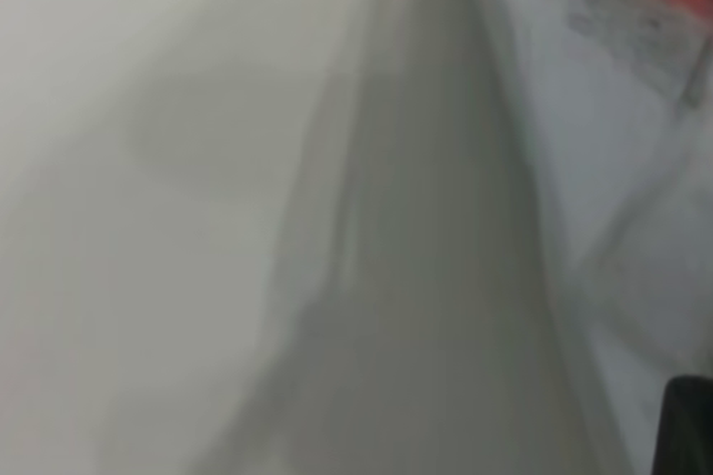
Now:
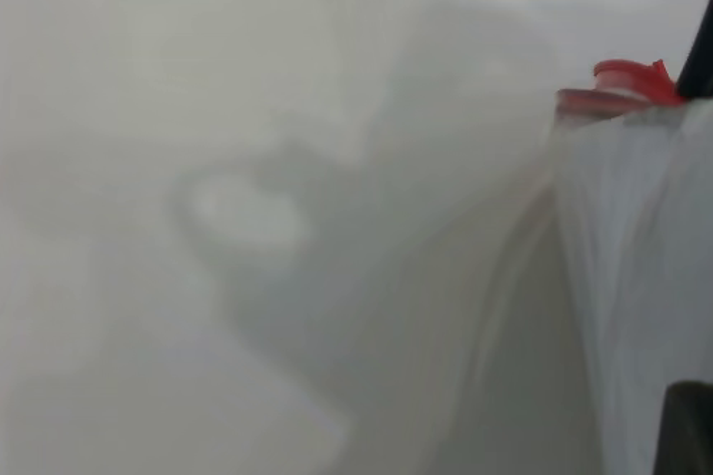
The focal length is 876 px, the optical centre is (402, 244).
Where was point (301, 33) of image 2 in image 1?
out of view
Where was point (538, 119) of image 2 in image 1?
out of view
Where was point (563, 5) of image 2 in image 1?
out of view
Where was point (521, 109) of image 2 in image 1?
out of view
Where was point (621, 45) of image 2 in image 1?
out of view
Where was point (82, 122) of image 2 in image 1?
out of view
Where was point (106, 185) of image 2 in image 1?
out of view
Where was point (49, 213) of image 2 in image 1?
out of view
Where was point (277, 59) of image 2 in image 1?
out of view
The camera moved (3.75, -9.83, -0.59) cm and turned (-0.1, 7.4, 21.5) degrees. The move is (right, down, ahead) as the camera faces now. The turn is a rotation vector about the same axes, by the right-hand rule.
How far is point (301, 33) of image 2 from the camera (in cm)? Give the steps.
Match in image 1: out of view, so can't triangulate
Depth by eye ≈ 36.4 cm
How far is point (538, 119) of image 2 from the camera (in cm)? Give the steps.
Match in image 1: out of view, so can't triangulate
Depth by eye ≈ 37.4 cm
